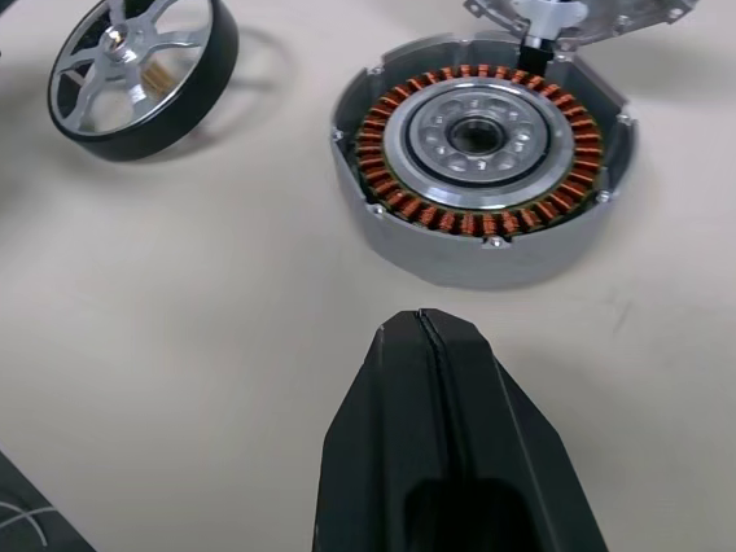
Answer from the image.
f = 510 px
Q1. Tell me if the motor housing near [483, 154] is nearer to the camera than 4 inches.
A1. No.

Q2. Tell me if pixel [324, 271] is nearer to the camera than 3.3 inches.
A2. No.

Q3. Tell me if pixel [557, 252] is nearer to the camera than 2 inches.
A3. No.

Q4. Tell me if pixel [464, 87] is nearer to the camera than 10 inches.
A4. Yes.

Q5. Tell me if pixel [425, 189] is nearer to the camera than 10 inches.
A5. Yes.

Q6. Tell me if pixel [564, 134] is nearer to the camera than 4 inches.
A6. No.

